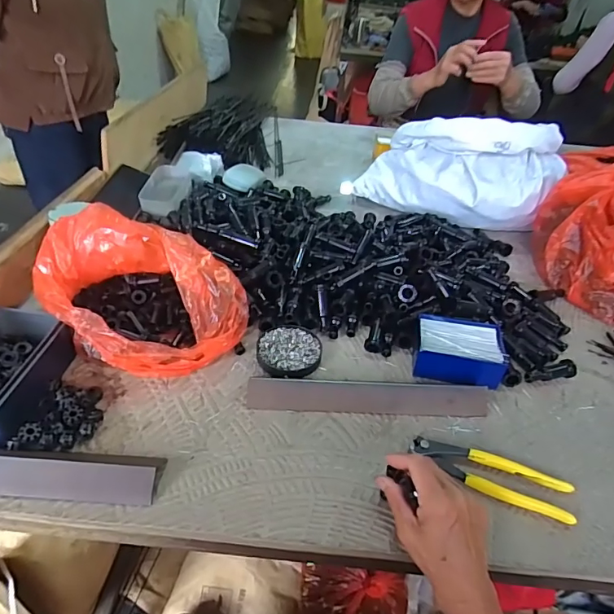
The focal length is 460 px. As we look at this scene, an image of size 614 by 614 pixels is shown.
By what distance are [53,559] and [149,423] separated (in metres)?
0.340

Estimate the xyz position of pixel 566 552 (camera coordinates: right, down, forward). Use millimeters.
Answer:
(244, 231, 428)

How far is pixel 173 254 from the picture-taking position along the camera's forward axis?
59.6 centimetres

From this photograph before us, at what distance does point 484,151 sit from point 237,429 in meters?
0.671

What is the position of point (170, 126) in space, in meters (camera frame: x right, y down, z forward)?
(-0.318, -0.422, 1.065)

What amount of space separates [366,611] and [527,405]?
25.99 inches

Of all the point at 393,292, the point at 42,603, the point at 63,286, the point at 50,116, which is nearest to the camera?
the point at 63,286

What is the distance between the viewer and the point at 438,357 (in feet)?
1.910

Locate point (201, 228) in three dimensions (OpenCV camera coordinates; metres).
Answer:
(-0.166, -0.124, 0.720)

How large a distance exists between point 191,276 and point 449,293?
14.29 inches

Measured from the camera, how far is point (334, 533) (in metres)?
0.423

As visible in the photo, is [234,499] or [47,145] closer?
[234,499]

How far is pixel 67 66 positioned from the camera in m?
1.341

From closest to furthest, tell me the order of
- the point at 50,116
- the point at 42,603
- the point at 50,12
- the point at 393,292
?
the point at 393,292, the point at 42,603, the point at 50,12, the point at 50,116

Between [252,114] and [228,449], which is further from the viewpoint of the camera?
[252,114]

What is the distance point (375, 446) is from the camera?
504mm

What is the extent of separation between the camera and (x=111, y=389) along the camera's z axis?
1.784 ft

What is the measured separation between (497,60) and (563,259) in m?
0.824

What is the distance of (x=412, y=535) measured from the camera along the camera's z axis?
390 mm

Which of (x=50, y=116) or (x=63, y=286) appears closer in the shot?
(x=63, y=286)

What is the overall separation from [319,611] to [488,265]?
773mm

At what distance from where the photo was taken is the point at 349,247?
2.394ft

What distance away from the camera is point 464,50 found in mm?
1296
